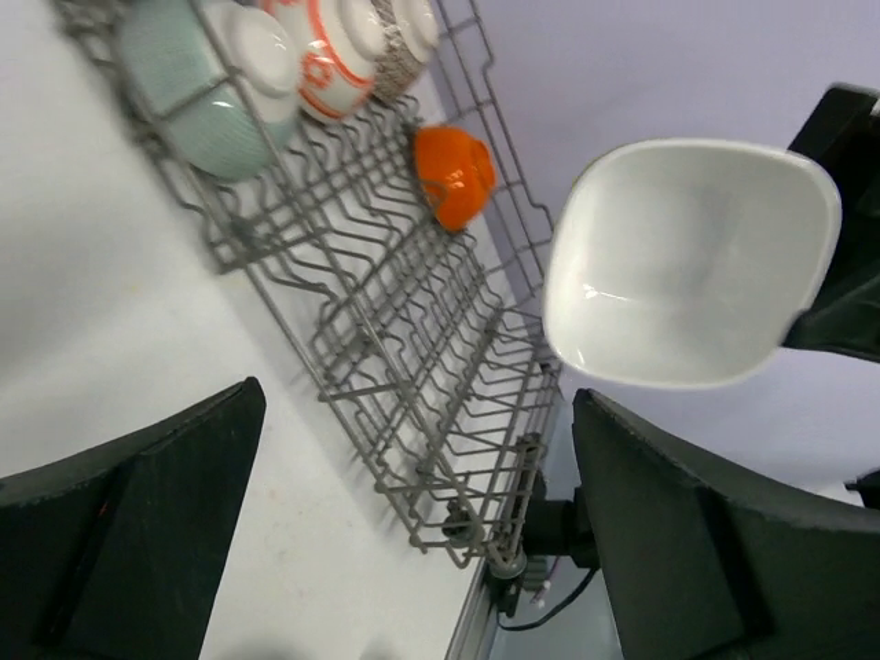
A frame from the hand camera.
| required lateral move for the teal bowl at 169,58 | left |
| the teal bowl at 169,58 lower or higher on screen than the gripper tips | higher |
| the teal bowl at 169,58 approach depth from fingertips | 20.8 cm |
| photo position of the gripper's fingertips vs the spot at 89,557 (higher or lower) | higher |
